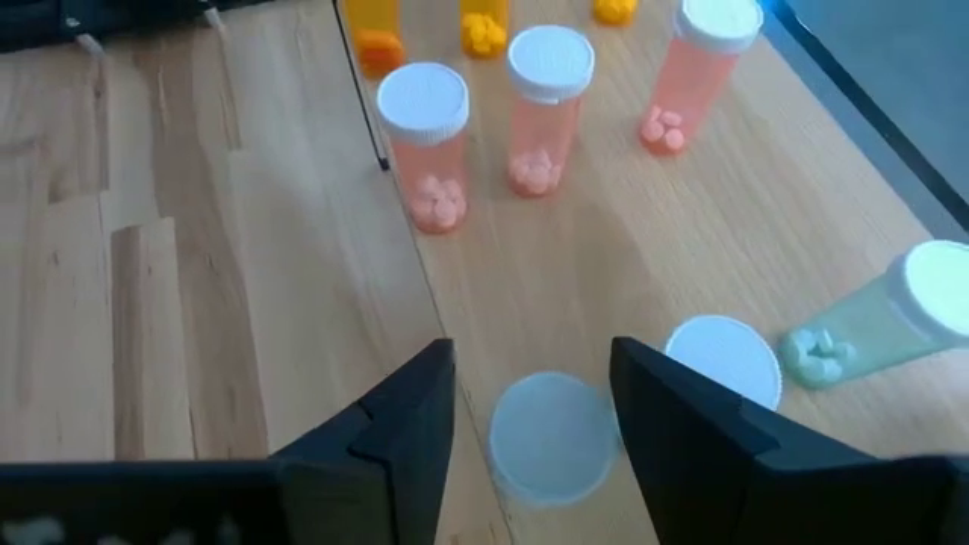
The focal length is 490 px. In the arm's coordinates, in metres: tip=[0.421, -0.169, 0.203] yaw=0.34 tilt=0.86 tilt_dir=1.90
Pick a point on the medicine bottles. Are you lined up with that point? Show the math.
Medicine bottles: pixel (547, 105)
Going straight down, the gripper lands at: (508, 470)
Offset right in the image ~ 0.006 m
Offset up in the image ~ 0.082 m
Image right, in the arm's axes = (cos(yaw), sin(yaw)) = (cos(0.34), sin(0.34)) = (0.943, 0.333)
Image up, in the arm's axes = (-sin(yaw), cos(yaw)) = (-0.333, 0.943)
Move = offset right * image right + offset up * image up = 0.006 * (0.943, 0.333) + 0.082 * (-0.333, 0.943) = (-0.022, 0.079) m
Goal = tip + move = (0.421, -0.169) + (-0.022, 0.079) = (0.399, -0.090) m
Distance to move = sqrt((-0.022)**2 + 0.079**2) = 0.082 m
Lined up (within 0.02 m)? 0.082 >= 0.02, so no
